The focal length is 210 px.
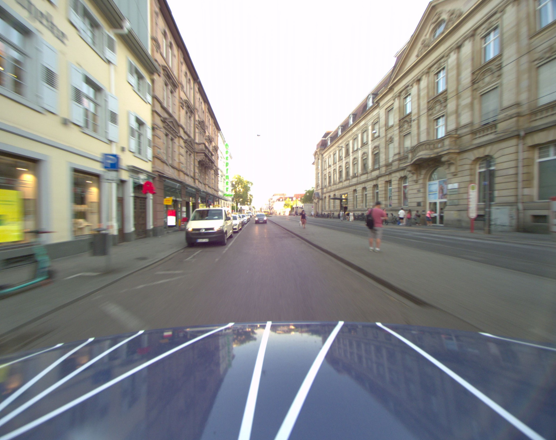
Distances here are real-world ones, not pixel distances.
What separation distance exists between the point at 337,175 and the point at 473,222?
106ft

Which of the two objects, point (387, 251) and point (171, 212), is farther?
point (171, 212)

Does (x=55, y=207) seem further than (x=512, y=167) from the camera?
No

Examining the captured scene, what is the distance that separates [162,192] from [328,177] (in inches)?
1763

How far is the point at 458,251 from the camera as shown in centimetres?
861

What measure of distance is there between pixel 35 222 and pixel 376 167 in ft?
115

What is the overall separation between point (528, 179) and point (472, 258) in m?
11.9

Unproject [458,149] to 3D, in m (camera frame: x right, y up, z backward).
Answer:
(14.83, 5.87, -18.11)

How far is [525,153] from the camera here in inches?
555

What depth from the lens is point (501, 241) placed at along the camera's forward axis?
34.8 feet

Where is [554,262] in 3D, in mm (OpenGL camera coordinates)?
(8354, -1280, -6851)

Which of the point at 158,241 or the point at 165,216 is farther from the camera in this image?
the point at 165,216

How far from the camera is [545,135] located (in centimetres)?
1301

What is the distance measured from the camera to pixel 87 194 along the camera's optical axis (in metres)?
8.49

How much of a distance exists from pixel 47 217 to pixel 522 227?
2377 cm

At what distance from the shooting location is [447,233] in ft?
46.9

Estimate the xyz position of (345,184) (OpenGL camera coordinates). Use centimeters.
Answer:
(1323, 702, -4256)

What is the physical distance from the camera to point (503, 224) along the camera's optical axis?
1436 cm

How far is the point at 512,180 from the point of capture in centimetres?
1452

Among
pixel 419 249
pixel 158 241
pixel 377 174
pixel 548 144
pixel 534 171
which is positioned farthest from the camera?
pixel 377 174

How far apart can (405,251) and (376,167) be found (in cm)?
2760

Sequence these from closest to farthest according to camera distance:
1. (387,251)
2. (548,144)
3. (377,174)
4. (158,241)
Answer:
(387,251)
(158,241)
(548,144)
(377,174)

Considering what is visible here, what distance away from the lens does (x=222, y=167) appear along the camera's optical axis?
127 ft
